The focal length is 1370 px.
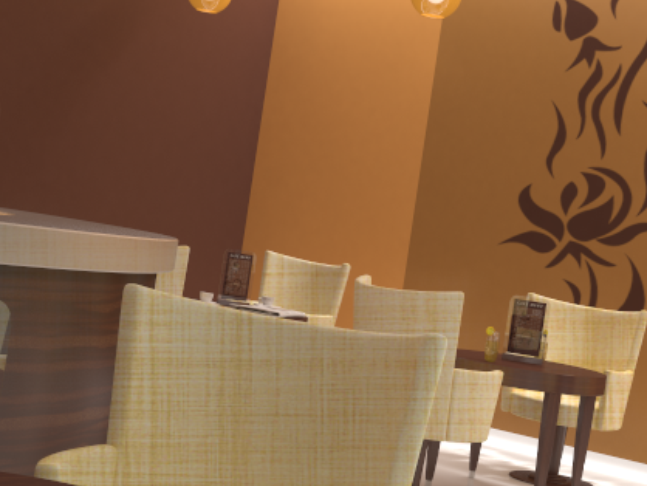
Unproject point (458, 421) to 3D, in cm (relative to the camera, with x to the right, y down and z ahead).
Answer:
(60, 79, 610)

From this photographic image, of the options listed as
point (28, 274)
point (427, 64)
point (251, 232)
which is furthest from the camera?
point (251, 232)

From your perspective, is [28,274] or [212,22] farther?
[212,22]

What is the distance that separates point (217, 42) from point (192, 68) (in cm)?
31

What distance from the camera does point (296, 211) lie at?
1001 cm

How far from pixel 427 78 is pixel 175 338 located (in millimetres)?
6575

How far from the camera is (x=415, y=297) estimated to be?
6032 millimetres

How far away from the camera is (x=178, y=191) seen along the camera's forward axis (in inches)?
383

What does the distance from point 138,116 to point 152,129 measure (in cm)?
16

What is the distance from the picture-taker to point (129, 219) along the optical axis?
938 cm

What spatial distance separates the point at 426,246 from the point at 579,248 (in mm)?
1166

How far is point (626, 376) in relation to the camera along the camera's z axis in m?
7.41

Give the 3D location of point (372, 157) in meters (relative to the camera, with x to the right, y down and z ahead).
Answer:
(0.34, -0.60, 9.62)

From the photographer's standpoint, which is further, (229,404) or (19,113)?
(19,113)

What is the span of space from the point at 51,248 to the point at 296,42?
6898 millimetres

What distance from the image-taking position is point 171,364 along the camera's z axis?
3013 mm

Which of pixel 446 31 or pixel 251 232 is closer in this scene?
pixel 446 31

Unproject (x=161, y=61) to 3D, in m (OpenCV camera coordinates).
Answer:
(-1.10, -1.25, 9.44)

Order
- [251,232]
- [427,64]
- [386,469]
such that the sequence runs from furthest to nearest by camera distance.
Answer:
[251,232] → [427,64] → [386,469]

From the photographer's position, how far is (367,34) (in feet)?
31.9

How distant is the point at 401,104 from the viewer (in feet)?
31.2

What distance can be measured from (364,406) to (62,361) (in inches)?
40.9

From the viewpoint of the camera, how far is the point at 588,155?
8540 mm
